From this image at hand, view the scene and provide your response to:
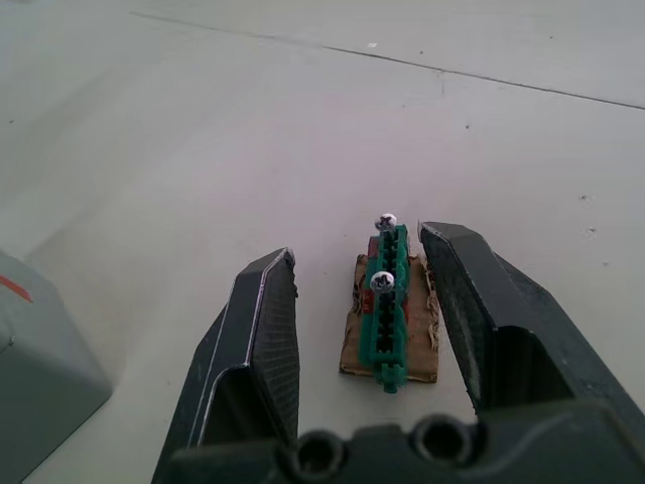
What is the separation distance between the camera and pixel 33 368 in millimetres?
98

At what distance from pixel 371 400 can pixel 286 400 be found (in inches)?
1.57

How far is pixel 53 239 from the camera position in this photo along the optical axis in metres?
0.161

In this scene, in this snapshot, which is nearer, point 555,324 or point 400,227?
point 555,324

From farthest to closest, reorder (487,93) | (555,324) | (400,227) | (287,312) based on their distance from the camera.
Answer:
1. (487,93)
2. (400,227)
3. (287,312)
4. (555,324)

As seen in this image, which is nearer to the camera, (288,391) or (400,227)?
(288,391)

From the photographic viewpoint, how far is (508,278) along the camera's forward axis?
6.7 cm

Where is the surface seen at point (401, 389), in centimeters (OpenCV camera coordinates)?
(2.1, 4.0, 10.5)

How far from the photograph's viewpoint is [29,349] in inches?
3.80

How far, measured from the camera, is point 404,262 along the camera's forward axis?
115 mm

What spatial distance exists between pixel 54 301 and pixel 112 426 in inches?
1.96

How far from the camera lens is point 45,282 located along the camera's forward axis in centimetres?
14.3

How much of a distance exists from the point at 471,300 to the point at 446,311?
0.062 ft

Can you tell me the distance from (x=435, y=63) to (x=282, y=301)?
167mm

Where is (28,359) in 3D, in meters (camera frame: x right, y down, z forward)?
(-0.073, 0.030, 0.097)

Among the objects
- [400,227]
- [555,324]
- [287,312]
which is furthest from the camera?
[400,227]

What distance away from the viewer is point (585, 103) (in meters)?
0.162

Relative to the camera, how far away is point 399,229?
12.1 cm

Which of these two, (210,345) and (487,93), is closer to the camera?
(210,345)

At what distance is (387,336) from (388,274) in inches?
0.65

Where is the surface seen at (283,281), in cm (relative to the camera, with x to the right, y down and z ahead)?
(-0.9, 0.9, 8.9)

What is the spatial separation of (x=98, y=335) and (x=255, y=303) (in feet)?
0.290

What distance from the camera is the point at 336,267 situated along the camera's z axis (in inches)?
5.13
